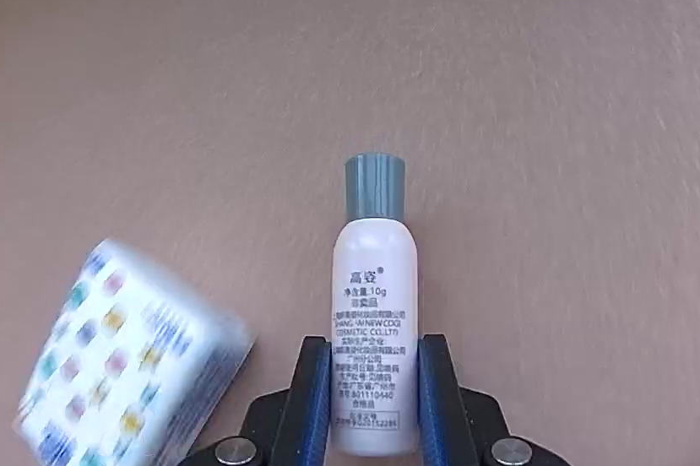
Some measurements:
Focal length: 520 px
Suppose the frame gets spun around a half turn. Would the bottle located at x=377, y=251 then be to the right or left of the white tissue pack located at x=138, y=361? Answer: left
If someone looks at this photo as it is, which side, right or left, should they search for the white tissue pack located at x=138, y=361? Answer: left
